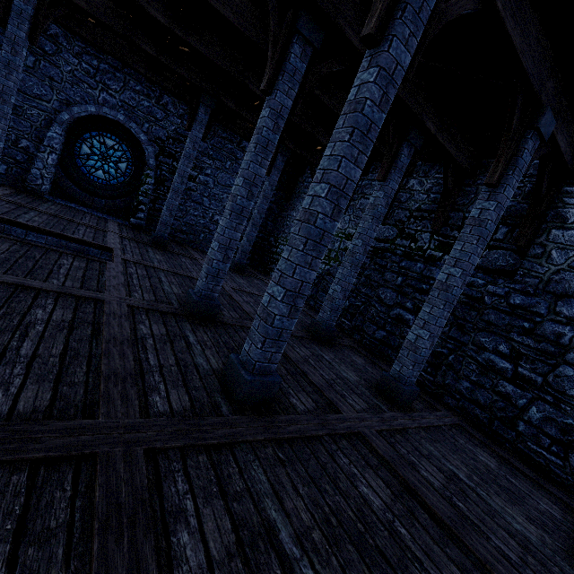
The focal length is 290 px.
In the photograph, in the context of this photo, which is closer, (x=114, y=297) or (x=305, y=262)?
(x=305, y=262)

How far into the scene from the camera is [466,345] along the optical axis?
643 centimetres

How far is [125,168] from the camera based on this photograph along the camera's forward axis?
487 inches

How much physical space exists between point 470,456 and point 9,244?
8605mm

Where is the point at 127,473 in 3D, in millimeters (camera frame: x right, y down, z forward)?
(-1123, 1313, 2025)

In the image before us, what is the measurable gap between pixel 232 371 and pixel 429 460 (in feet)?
9.62

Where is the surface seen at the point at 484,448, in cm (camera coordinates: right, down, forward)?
(343, 281, 498)

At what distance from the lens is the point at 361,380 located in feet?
18.9

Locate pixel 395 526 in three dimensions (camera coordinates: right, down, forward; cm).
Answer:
(98, 215, 258)

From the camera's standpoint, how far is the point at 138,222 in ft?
39.6

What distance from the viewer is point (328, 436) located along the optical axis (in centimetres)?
348

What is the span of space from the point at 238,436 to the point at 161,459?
749mm

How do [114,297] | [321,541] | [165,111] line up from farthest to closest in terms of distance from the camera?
1. [165,111]
2. [114,297]
3. [321,541]

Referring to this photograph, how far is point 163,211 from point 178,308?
6177mm

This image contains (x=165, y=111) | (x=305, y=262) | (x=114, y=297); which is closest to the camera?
(x=305, y=262)

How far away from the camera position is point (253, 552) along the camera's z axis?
6.20 ft

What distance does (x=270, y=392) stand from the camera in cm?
350

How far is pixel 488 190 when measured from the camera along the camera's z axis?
491 cm

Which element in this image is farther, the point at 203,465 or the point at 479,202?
the point at 479,202

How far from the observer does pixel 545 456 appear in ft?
16.3

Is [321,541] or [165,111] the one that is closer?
[321,541]

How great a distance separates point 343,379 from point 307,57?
5688 millimetres

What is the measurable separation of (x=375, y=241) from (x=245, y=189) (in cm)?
612
